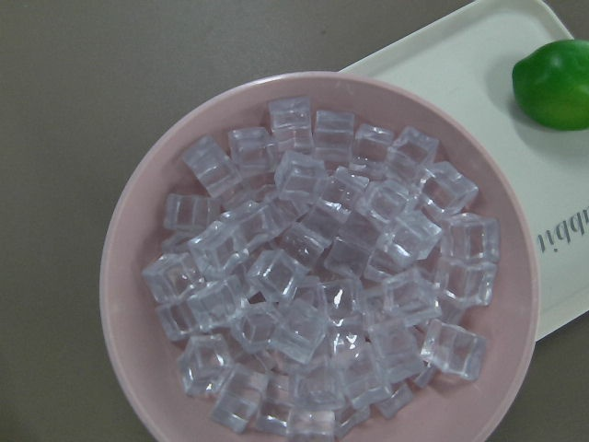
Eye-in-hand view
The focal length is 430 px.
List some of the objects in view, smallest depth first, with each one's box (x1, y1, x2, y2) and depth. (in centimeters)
- pink bowl: [100, 72, 538, 442], 21.0 cm
- clear ice cube: [421, 320, 486, 380], 21.5 cm
- clear ice cube: [440, 213, 500, 262], 21.8 cm
- clear ice cube: [434, 256, 497, 308], 21.8 cm
- clear ice cube: [421, 162, 478, 219], 22.2 cm
- clear ice cube: [211, 364, 269, 433], 22.3 cm
- clear ice cube: [368, 318, 423, 383], 22.4 cm
- clear ice cube: [142, 253, 206, 303], 22.5 cm
- clear ice cube: [387, 126, 439, 184], 22.5 cm
- clear ice cube: [375, 382, 414, 419], 22.5 cm
- clear ice cube: [178, 334, 234, 396], 22.6 cm
- clear ice cube: [187, 275, 247, 332], 22.8 cm
- clear ice cube: [268, 97, 313, 154], 22.9 cm
- clear ice cube: [271, 299, 327, 364], 23.0 cm
- clear ice cube: [228, 127, 279, 178], 23.2 cm
- clear ice cube: [274, 151, 328, 203], 23.3 cm
- clear ice cube: [312, 110, 355, 164], 23.3 cm
- clear ice cube: [248, 250, 309, 302], 23.7 cm
- white tray: [342, 0, 589, 339], 31.6 cm

